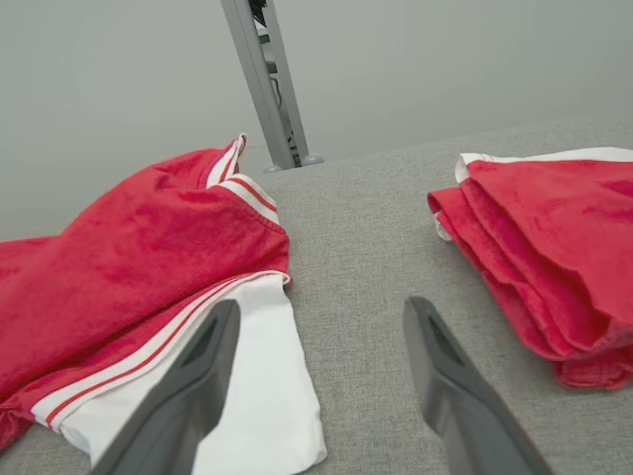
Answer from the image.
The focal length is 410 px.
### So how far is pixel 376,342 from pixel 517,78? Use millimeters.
575 millimeters

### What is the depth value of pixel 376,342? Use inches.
8 inches

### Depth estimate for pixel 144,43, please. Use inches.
24 inches

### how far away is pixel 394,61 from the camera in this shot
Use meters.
0.62 meters

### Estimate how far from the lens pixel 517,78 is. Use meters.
0.62 meters

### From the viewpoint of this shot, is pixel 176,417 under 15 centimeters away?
Yes

